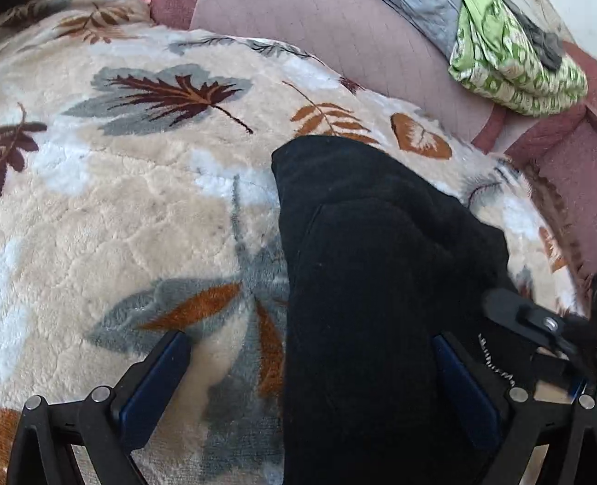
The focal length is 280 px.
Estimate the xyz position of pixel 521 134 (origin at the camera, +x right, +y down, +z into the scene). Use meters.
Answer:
(0.555, -0.279, 0.512)

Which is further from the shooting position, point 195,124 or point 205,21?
point 205,21

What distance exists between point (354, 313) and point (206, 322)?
0.204ft

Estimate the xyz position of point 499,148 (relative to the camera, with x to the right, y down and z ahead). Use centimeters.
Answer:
(51.3, -24.9, 56.8)

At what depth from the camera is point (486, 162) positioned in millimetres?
468

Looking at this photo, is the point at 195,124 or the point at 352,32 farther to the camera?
the point at 352,32

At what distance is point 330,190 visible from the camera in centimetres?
11.8

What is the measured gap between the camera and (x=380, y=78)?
423 mm

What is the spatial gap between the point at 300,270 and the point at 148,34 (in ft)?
1.21

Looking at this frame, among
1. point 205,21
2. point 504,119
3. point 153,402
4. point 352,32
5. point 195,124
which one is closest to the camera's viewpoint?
point 153,402

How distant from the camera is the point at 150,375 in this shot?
7.4 centimetres

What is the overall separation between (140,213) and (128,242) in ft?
0.06

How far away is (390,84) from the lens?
432 millimetres

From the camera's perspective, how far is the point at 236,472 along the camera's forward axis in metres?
0.08

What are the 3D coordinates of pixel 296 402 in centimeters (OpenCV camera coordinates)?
(-0.1, 5.1, 8.1)

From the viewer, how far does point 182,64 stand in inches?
8.72

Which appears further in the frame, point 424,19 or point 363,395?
point 424,19

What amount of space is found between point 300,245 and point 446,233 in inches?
3.17

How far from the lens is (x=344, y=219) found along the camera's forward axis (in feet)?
0.35

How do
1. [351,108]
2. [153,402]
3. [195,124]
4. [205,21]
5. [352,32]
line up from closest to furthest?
[153,402] → [195,124] → [351,108] → [205,21] → [352,32]

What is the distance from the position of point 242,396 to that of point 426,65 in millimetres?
546

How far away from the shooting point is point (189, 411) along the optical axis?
0.286ft

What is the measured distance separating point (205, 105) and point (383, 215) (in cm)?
16.7
